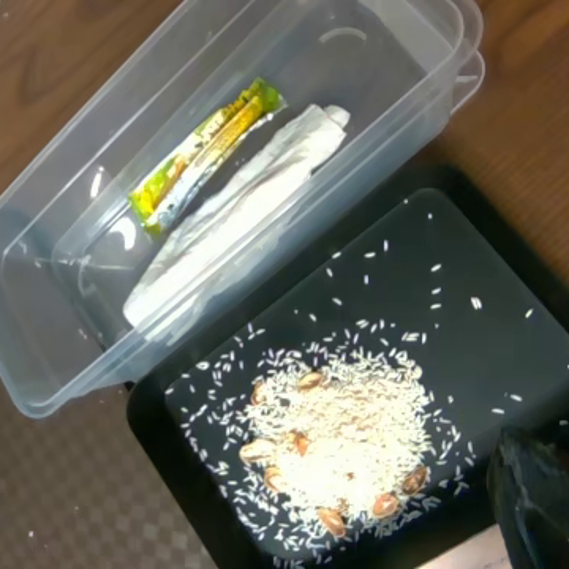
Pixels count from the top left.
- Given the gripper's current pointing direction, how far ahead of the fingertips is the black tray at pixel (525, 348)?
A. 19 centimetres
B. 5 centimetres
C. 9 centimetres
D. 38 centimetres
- A.
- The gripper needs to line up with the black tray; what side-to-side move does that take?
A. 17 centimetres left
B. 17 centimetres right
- B.
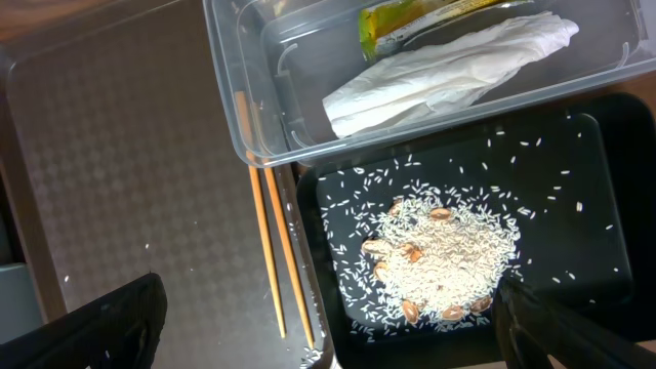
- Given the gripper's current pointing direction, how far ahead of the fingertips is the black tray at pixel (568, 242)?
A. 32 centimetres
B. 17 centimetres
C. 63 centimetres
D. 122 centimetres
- B.
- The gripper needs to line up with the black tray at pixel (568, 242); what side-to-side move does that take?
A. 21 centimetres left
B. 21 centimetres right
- B.
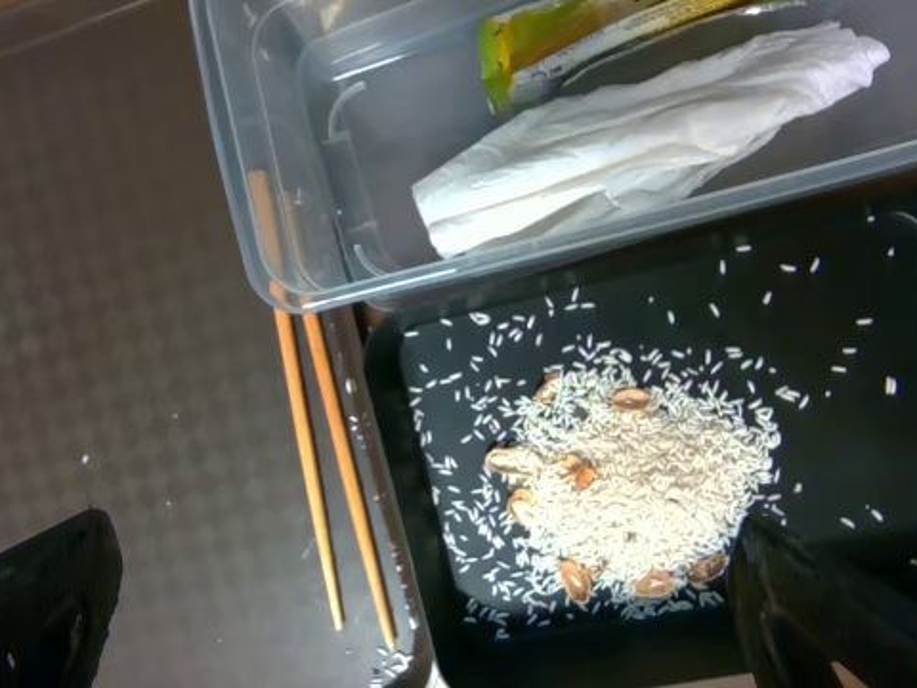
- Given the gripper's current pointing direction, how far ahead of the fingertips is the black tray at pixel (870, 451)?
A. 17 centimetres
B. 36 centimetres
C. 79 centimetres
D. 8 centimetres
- A.
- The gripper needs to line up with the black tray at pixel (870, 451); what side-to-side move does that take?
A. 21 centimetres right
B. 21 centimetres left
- A.
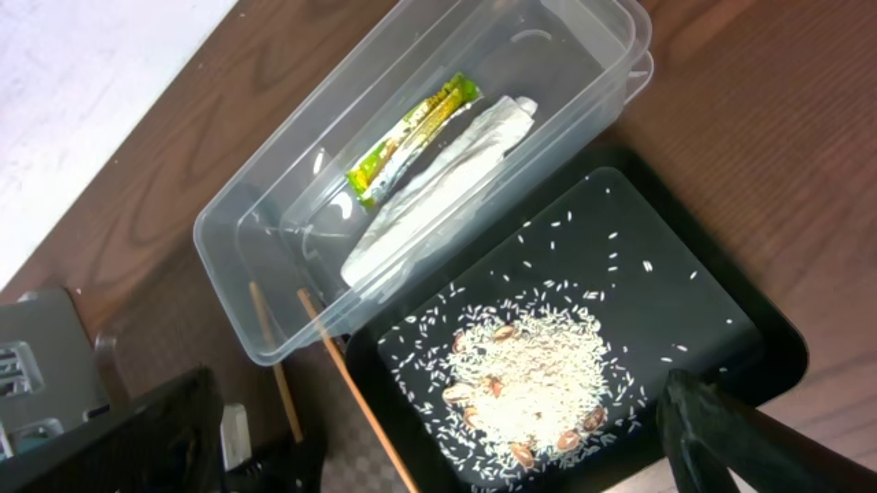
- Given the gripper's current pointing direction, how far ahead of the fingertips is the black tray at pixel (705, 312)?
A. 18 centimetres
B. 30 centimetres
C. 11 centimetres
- A.
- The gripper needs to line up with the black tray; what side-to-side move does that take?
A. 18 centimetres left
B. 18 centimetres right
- B.
